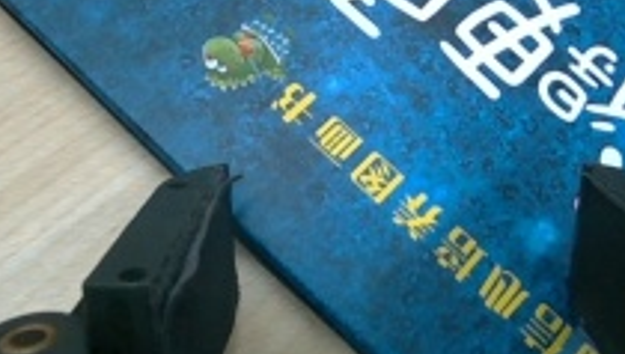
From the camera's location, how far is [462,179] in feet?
0.34

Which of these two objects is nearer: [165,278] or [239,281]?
[165,278]

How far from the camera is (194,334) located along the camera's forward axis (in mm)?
75

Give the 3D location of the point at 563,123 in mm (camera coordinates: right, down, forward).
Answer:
(44, -9, 110)

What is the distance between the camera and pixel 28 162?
0.12m

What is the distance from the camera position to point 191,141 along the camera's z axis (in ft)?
0.34

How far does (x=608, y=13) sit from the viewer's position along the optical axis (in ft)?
0.40

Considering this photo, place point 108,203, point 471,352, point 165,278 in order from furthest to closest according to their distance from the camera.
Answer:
1. point 108,203
2. point 471,352
3. point 165,278

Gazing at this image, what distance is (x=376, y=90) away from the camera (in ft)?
0.36

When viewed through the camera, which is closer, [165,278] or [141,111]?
[165,278]

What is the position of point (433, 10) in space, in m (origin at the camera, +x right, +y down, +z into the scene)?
(0.022, -0.031, 0.117)

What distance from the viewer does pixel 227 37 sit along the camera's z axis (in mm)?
111

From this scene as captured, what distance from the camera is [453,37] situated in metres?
0.12

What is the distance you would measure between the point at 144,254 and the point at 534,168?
0.215 ft

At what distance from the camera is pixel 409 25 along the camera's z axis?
0.12 m

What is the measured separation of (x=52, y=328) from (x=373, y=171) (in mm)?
54

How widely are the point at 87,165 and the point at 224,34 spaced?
3.5cm

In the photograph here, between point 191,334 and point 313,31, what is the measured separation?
0.196 feet

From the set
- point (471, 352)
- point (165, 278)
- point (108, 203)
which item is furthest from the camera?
point (108, 203)

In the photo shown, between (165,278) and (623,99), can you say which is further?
(623,99)

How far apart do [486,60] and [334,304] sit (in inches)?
2.01

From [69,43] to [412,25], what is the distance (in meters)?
0.06

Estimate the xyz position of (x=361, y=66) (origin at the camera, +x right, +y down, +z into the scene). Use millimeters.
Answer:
(9, -19, 111)
